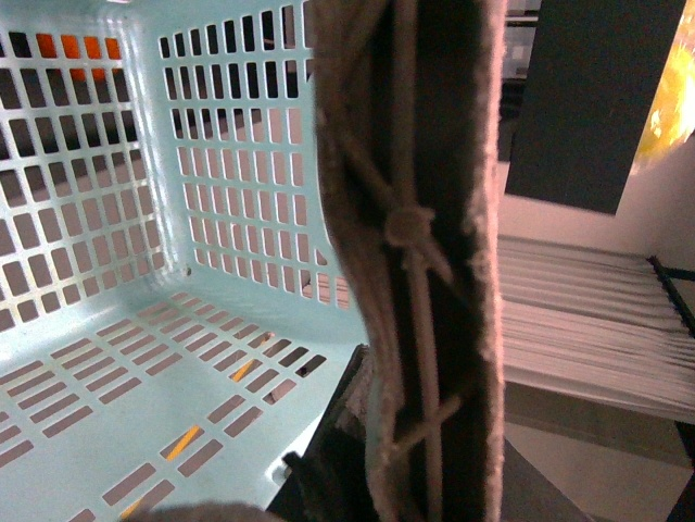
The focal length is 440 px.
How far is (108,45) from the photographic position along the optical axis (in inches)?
11.72

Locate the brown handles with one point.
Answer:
(434, 327)

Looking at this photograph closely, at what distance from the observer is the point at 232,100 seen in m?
0.288

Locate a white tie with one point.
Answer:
(407,228)

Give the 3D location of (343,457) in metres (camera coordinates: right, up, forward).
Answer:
(0.000, -0.027, 0.062)

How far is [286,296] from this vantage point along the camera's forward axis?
330mm

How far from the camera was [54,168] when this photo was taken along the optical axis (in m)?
0.287

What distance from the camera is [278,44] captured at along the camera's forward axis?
0.254 metres

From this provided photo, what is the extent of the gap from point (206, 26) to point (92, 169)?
12.7 cm

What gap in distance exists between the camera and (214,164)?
0.341m

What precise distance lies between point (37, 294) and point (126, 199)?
9.1 centimetres

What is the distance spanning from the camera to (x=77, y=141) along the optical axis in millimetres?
297

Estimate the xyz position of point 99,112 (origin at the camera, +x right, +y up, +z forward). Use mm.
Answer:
(-173, 108, 301)

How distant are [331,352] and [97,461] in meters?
0.143

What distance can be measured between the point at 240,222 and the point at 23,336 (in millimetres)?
165

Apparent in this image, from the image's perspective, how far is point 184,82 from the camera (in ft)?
1.067
